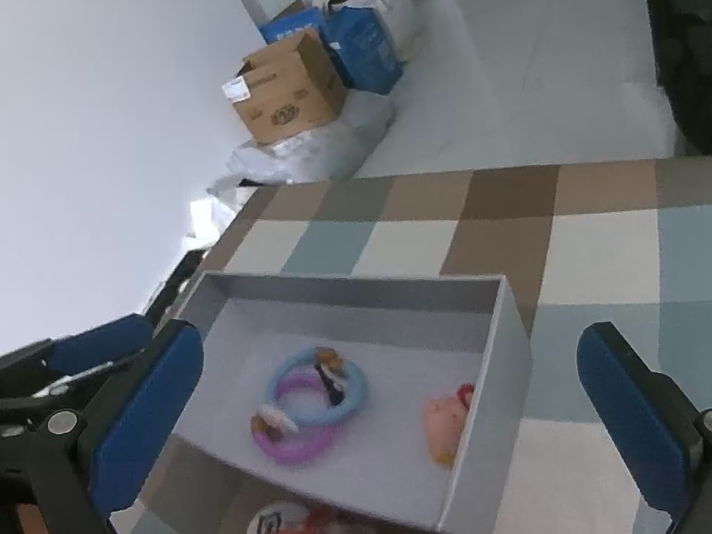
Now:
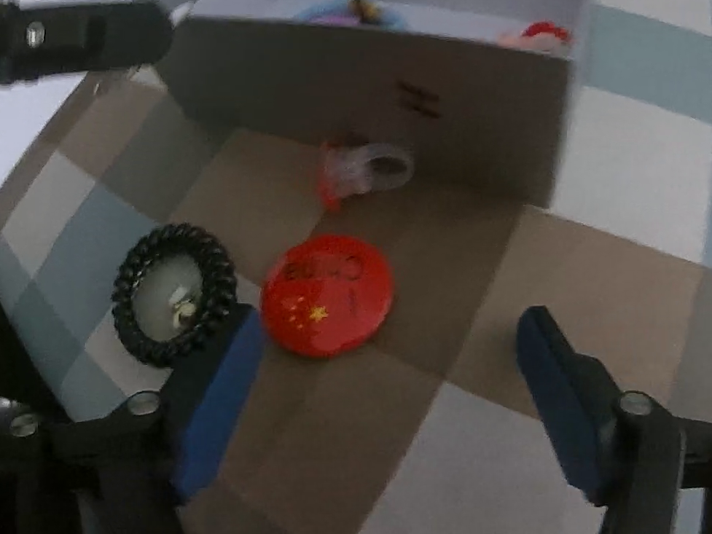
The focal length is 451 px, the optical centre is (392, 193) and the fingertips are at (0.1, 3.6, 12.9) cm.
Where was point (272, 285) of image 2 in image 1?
out of view
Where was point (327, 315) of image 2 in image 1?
out of view
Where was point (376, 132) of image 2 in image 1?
[343, 509]
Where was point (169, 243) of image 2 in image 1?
out of view
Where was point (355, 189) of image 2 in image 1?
out of view
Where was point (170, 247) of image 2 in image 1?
out of view
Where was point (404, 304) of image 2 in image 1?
out of view
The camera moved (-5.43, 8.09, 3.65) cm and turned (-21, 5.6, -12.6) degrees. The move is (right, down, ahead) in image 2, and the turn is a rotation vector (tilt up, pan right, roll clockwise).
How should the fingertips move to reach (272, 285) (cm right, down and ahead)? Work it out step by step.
In image 1: out of view, so can't triangulate
Estimated depth ≈ 13.9 cm
Right of the camera ≈ -3.8 cm
Down from the camera ≈ 3.0 cm
Offset = (right, down, depth) − fingertips = (-3.8, 3.0, 13.9) − (0.1, 3.6, 12.9) = (-3.9, -0.6, 1.0) cm
Would closing now pinch that exact spot? maybe
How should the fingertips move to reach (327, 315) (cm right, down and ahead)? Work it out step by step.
In image 1: out of view, so can't triangulate
Estimated depth ≈ 12.9 cm
Right of the camera = (x − centre x) × depth / focal length = (327 − 392) × 12.9 / 451 = -1.9 cm
Down from the camera = (y − centre y) × depth / focal length = (315 − 193) × 12.9 / 451 = 3.5 cm
Offset = (right, down, depth) − fingertips = (-1.9, 3.5, 12.9) − (0.1, 3.6, 12.9) = (-2.0, -0.1, 0.0) cm
Would closing now pinch that exact spot? maybe
